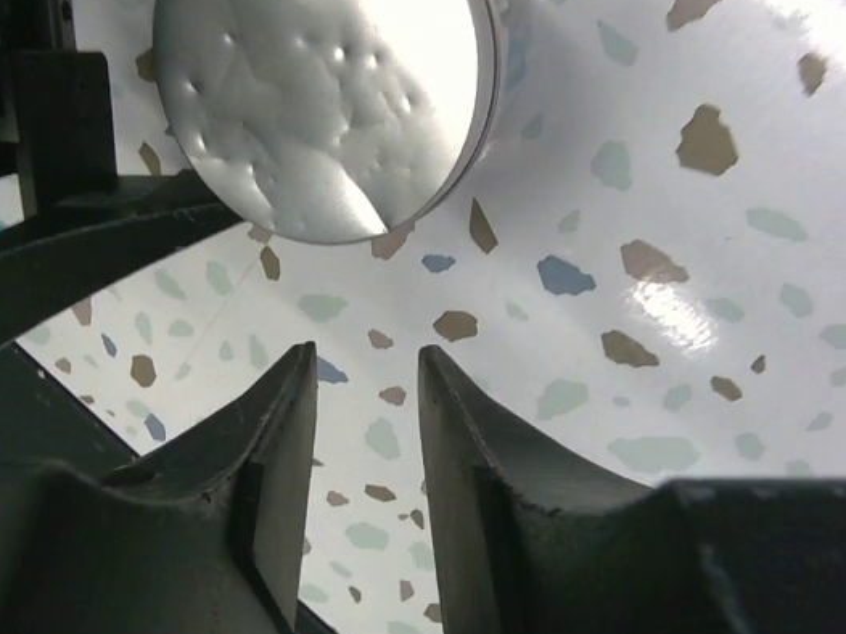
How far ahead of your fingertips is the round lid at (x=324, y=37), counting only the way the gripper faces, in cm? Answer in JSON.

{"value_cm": 4.5}

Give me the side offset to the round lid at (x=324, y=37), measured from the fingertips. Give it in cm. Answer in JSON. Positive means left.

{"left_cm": 0.9}

